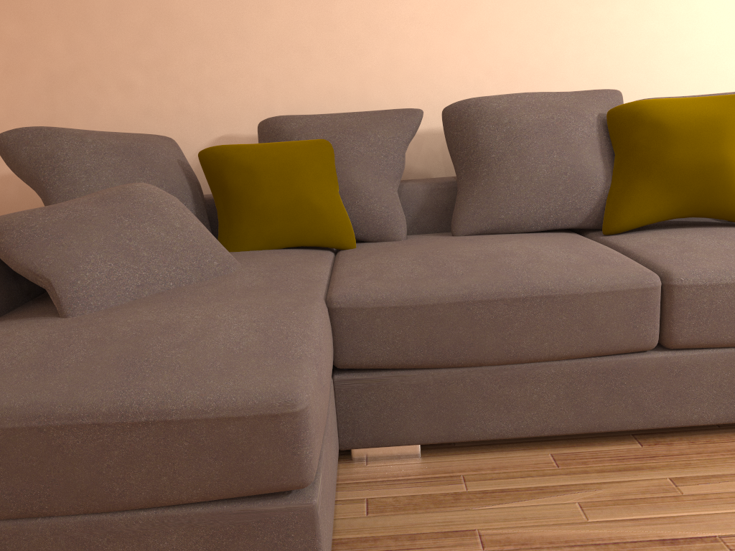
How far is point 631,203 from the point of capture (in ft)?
7.80

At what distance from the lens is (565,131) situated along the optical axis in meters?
2.53

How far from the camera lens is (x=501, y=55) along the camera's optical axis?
3085mm

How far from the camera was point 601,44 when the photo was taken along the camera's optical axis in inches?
121

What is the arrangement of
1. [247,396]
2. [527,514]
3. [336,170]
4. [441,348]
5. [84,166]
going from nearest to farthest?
[247,396] < [527,514] < [441,348] < [84,166] < [336,170]

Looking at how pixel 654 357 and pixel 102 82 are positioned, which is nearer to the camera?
pixel 654 357

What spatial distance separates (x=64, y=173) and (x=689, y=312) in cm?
215

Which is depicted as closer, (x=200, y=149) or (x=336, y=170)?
(x=336, y=170)

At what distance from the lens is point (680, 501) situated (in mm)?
1698

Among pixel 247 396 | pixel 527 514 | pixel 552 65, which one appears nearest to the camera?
pixel 247 396

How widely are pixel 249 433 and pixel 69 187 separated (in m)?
1.48

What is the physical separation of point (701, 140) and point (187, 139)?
2.28m

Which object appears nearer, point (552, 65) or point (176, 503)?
point (176, 503)

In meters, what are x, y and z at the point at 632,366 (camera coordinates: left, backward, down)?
(-0.80, -1.92, 0.28)

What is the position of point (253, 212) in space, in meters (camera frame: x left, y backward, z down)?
(0.45, -2.49, -0.25)

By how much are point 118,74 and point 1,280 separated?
1.51m

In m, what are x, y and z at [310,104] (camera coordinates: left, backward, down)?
(0.28, -3.13, -0.84)

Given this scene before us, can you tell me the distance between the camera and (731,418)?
1963mm

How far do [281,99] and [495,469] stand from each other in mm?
2055

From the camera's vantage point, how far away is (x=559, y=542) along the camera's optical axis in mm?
1572

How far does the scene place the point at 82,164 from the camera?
235 cm

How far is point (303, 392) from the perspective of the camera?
1.28m

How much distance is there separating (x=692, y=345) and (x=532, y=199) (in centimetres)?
85
